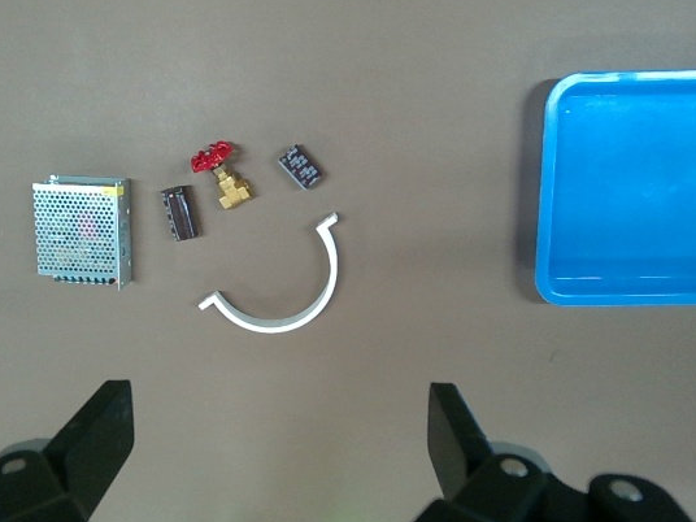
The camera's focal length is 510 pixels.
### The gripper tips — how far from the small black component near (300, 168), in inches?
16.9

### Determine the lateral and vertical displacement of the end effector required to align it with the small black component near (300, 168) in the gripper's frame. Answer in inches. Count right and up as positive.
-0.1, 3.3

